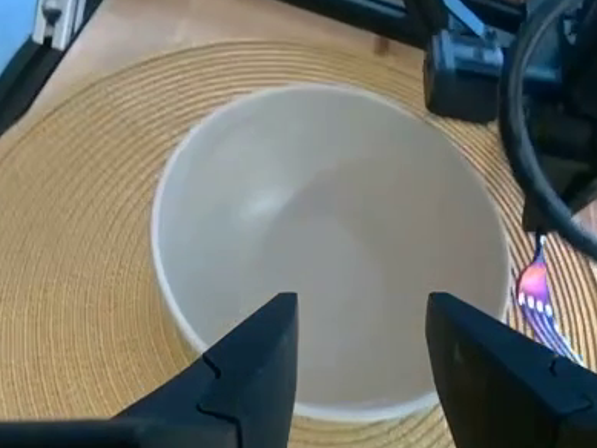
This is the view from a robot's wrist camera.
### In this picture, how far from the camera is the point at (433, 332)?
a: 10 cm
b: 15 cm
a

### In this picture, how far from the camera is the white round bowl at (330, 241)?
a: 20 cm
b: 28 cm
b

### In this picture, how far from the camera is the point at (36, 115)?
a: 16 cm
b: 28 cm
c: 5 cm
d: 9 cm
b

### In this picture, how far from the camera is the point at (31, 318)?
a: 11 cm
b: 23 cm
b

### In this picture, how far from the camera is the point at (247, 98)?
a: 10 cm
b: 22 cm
b

